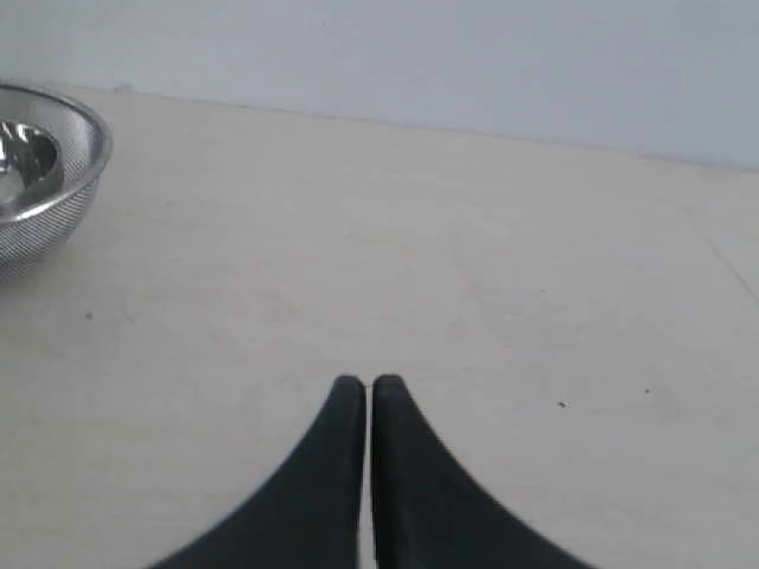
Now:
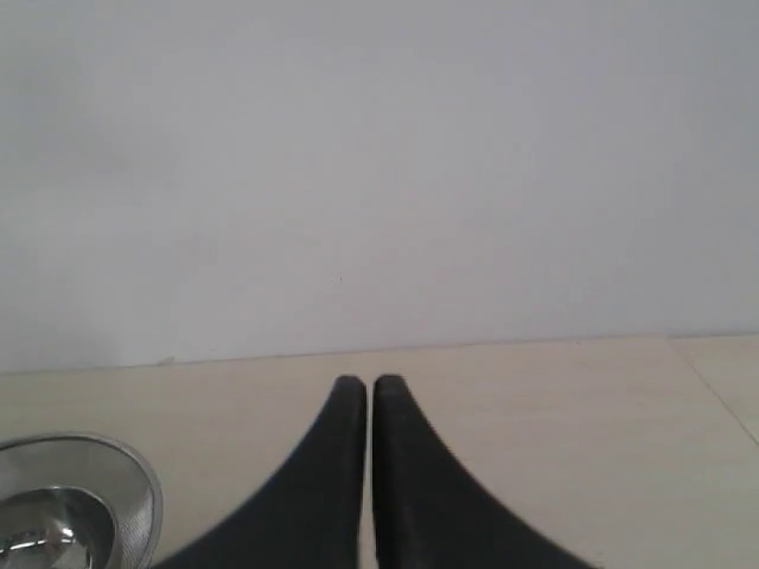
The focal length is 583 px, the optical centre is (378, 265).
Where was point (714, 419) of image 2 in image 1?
[663, 212]
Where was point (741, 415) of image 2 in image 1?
[689, 214]
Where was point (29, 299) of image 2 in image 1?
out of view
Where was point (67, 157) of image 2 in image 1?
out of view
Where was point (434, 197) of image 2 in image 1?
out of view
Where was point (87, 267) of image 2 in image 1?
out of view
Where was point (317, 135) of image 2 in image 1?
out of view
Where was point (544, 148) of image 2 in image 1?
out of view
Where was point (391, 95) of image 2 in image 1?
out of view
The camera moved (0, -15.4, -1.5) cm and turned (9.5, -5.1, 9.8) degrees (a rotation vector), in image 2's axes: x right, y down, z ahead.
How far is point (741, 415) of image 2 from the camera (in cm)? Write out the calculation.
In image 1: (689, 214)
Lens distortion: small
Without the rotation = (689, 214) rotated by (-9.5, 5.1, -9.8) degrees = (750, 251)
Shift in y = 251 − 415 = -164 px
Pixels from centre = 251 − 265 = -14 px
Depth = (focal length × move down − pixels from centre × move ahead) ÷ shift = (583 × (-15.4) − (-14) × (-1.5)) ÷ (-164) = (-8978.2 − 21) ÷ (-164) = -8999.2 ÷ (-164) = 54.9 cm
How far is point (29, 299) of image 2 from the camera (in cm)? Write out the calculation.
In image 1: out of view, so can't triangulate
Depth by eye ≈ 62.7 cm
